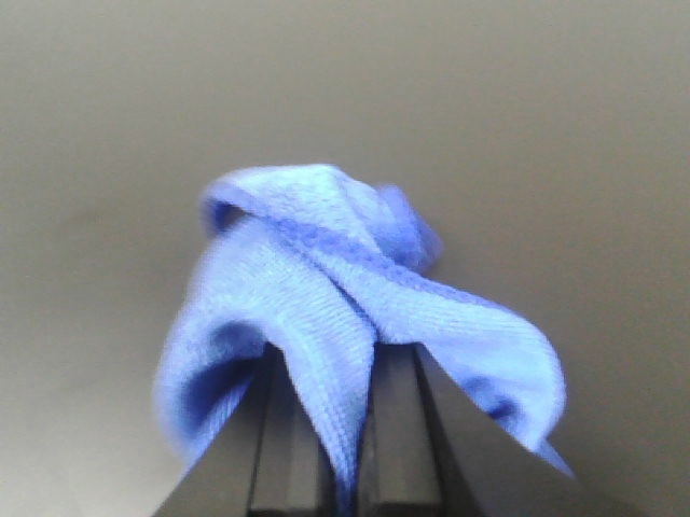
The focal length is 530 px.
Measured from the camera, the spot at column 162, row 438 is 20.4 cm away.
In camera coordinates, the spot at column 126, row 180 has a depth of 20.5 cm.
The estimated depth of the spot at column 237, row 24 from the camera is 25.7 cm.
